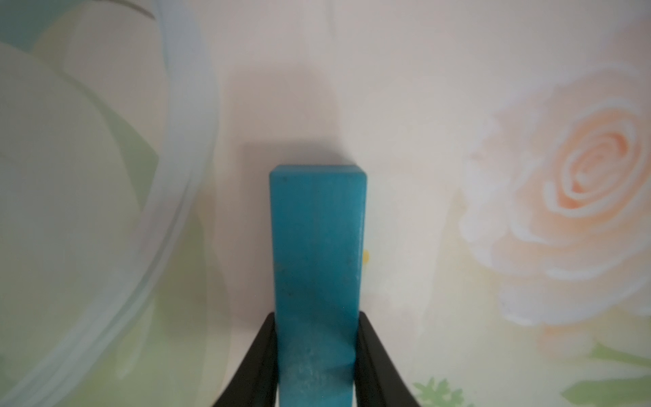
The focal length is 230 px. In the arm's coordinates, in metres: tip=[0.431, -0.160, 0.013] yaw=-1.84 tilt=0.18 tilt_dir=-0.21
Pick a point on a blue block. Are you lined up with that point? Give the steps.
Blue block: pixel (317, 194)
Going straight down, the gripper lands at: (319, 326)
Error right in the image ≈ -0.001 m
Error up in the image ≈ 0.056 m
Image right, in the arm's axes = (cos(yaw), sin(yaw)) = (cos(-1.84), sin(-1.84)) = (-0.266, -0.964)
Image up, in the arm's axes = (-sin(yaw), cos(yaw)) = (0.964, -0.266)
Move = error right × image right + error up × image up = -0.001 × (-0.266, -0.964) + 0.056 × (0.964, -0.266) = (0.054, -0.014) m
New position = tip + move = (0.431, -0.160) + (0.054, -0.014) = (0.485, -0.174) m
Distance to move = √(0.054² + (-0.014)²) = 0.056 m
Lined up (within 0.02 m)? 0.056 ≥ 0.02, so no
